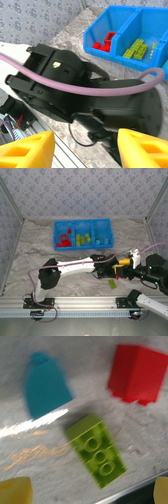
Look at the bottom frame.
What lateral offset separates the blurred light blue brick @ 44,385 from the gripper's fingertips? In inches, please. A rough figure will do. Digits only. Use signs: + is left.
+1
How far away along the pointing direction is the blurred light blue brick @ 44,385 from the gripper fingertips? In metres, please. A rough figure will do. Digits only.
0.04
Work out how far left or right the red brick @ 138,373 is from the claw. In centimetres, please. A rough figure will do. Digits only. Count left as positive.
-3
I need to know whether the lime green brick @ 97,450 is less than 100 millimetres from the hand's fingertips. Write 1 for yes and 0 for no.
1
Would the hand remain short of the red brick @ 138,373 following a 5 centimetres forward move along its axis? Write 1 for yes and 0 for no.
1
